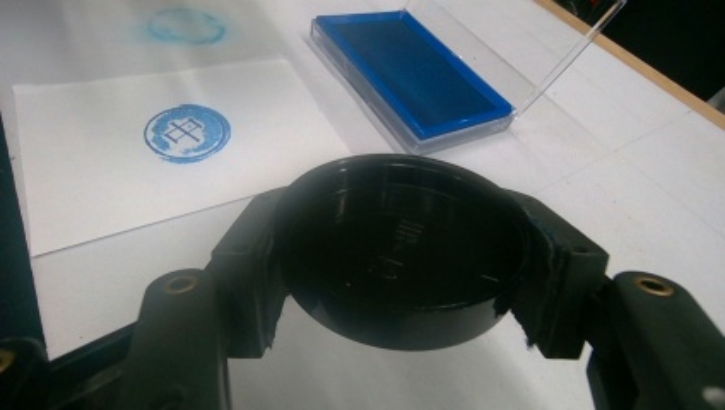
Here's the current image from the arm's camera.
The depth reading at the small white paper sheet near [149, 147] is 185 mm.
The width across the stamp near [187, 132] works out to 42 mm.
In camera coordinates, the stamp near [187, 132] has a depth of 196 mm.
